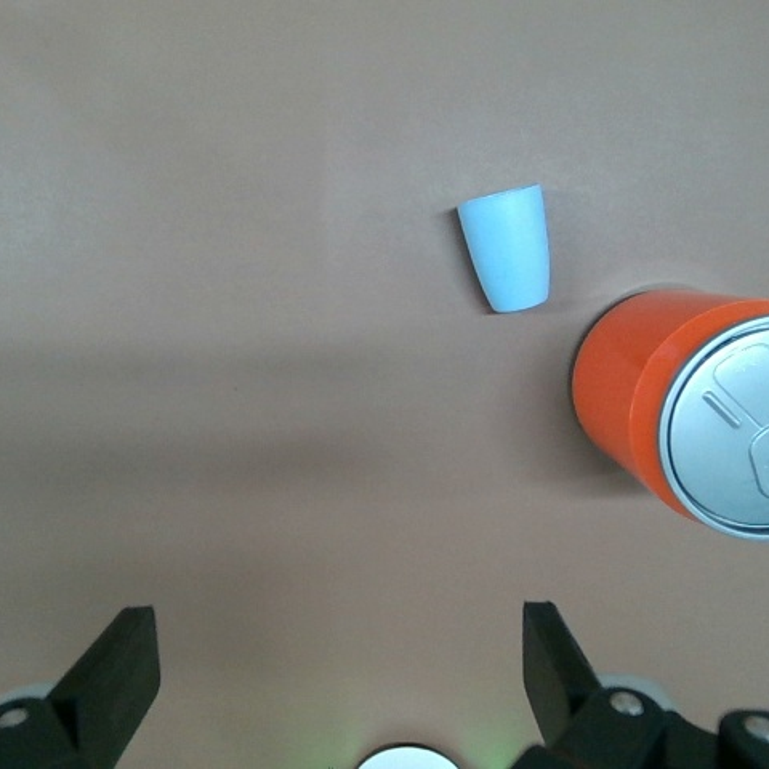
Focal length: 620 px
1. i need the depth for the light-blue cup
Roughly 21.4 inches.
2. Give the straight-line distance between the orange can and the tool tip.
Roughly 15.0 inches.
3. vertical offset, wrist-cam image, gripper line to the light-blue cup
Up by 6.2 inches.
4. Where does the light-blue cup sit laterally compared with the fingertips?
Right by 4.8 inches.
